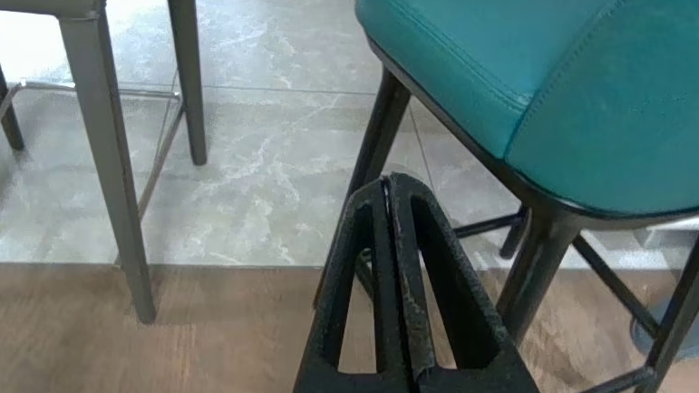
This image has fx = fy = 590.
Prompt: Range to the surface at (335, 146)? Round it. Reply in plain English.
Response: In camera coordinates, the surface at (335, 146) has a depth of 1.4 m.

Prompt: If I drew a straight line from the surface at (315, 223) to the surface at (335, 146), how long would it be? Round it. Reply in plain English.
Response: The segment joining the surface at (315, 223) and the surface at (335, 146) has a length of 0.3 m.

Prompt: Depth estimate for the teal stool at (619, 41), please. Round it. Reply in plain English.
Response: In this image, the depth of the teal stool at (619, 41) is roughly 0.4 m.

